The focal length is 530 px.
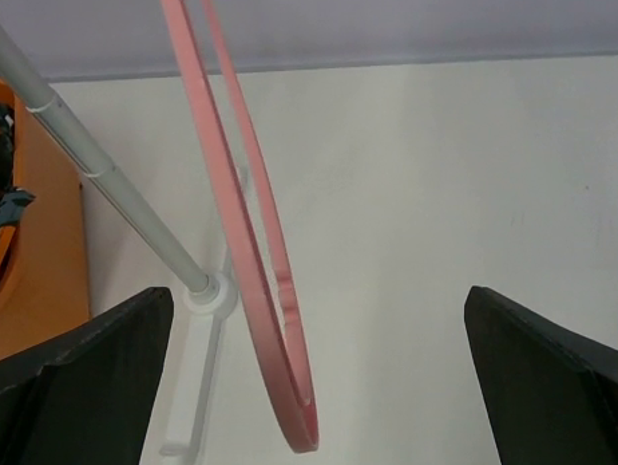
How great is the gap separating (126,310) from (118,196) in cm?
32.3

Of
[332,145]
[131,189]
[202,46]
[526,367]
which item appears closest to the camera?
[526,367]

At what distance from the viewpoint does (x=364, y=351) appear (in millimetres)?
536

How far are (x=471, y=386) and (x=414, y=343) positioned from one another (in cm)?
6.8

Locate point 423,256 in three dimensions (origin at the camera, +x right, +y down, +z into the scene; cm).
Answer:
(12.7, 2.7, 57.7)

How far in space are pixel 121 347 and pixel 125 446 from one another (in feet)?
0.074

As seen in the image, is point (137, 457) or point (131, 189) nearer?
point (137, 457)

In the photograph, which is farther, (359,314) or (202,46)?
(202,46)

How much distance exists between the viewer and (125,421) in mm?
117

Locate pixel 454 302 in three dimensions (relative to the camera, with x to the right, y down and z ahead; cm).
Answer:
(15.1, 7.2, 54.0)

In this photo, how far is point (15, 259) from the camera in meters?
0.490

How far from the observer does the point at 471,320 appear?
146 millimetres

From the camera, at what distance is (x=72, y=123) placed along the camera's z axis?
363 millimetres

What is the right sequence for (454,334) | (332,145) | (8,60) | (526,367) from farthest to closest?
(332,145) > (454,334) > (8,60) > (526,367)

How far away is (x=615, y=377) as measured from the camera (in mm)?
81

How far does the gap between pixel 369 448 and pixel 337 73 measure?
521 mm

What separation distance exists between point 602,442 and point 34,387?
8.8 centimetres

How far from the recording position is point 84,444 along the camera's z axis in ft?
0.321

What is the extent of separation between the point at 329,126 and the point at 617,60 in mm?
379

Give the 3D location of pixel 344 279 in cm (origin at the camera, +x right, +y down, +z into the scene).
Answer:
(4.0, 5.2, 58.6)

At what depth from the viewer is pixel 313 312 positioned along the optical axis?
0.573m

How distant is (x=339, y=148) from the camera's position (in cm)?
69.2

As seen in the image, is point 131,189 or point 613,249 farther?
point 613,249
